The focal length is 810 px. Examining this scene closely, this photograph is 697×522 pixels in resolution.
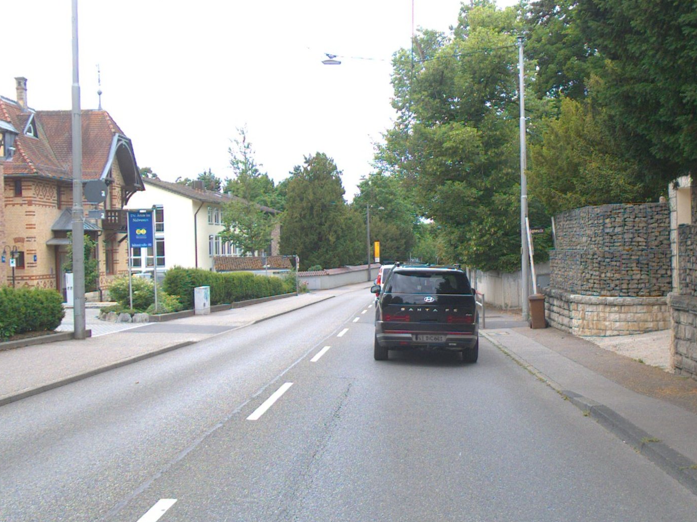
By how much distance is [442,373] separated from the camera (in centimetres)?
1311

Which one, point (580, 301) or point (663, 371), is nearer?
point (663, 371)

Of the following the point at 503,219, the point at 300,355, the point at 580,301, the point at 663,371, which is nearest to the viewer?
the point at 663,371

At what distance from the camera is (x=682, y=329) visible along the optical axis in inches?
464

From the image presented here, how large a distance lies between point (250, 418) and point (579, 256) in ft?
42.7

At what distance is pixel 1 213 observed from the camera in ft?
129

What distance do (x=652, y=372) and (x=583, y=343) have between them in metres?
5.13

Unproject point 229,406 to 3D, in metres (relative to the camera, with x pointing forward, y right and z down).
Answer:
(9.50, -1.37, 1.61)

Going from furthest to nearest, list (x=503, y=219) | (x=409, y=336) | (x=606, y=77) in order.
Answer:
1. (x=503, y=219)
2. (x=409, y=336)
3. (x=606, y=77)

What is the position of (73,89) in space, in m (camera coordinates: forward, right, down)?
(20.66, -6.76, -4.03)

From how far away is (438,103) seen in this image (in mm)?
34123

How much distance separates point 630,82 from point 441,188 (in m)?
22.5

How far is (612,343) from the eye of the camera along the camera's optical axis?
55.0ft

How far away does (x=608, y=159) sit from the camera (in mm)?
19402

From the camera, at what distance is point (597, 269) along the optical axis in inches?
731

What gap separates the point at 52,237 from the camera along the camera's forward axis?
4483 cm

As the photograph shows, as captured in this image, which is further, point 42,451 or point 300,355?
point 300,355

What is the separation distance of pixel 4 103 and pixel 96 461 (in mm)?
43438

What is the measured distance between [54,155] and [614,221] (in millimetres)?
37541

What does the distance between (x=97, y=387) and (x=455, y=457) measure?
7.41 m

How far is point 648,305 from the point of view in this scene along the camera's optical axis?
17.7 metres

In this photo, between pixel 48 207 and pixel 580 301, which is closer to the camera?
pixel 580 301

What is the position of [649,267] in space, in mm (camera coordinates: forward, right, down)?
(17892, 6775, 131)
